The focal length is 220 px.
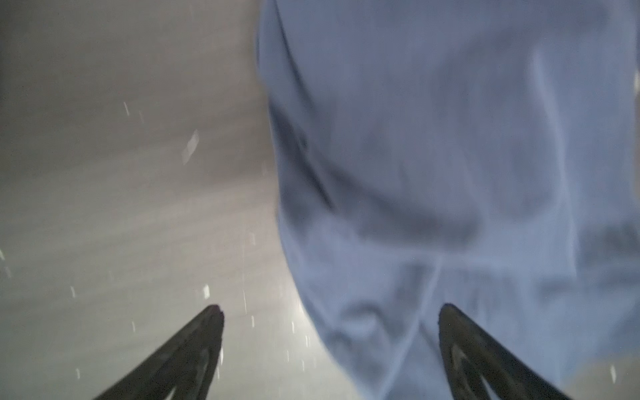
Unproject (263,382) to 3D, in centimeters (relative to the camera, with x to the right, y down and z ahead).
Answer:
(-5.7, 16.2, 20.3)

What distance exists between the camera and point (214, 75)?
0.17m

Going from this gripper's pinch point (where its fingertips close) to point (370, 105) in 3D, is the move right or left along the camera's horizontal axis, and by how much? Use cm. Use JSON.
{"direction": "right", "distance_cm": 3.5}

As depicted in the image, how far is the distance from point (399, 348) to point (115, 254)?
0.26 metres

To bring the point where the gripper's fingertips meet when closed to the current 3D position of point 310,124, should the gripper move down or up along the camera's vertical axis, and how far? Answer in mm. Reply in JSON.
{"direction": "up", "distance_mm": 101}

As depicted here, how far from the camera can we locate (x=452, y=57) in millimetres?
171

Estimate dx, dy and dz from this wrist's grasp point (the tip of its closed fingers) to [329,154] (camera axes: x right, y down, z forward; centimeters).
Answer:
(0.3, -7.9, 8.7)

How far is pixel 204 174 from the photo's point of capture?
184 millimetres

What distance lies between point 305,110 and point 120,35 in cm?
15.3

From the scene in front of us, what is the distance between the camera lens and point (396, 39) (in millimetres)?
170

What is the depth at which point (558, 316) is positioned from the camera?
0.19 metres

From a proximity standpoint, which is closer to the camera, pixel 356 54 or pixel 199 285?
pixel 356 54

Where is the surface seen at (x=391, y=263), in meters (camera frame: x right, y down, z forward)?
(0.055, 0.057, 0.189)

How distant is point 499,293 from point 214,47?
0.30m

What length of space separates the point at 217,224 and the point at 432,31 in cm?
22.3

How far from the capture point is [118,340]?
20.0 cm

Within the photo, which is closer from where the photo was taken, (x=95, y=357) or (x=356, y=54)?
(x=356, y=54)

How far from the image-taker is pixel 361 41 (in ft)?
0.56

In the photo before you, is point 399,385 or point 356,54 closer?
point 356,54

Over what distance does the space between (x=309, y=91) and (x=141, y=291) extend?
215 millimetres

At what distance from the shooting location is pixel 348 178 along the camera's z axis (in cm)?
18.3

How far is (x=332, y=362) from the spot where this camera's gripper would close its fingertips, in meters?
0.14

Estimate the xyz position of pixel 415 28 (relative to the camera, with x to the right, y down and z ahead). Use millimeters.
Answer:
(67, -116, 169)

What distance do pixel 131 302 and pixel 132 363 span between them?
0.181ft

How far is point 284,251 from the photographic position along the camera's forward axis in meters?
0.19
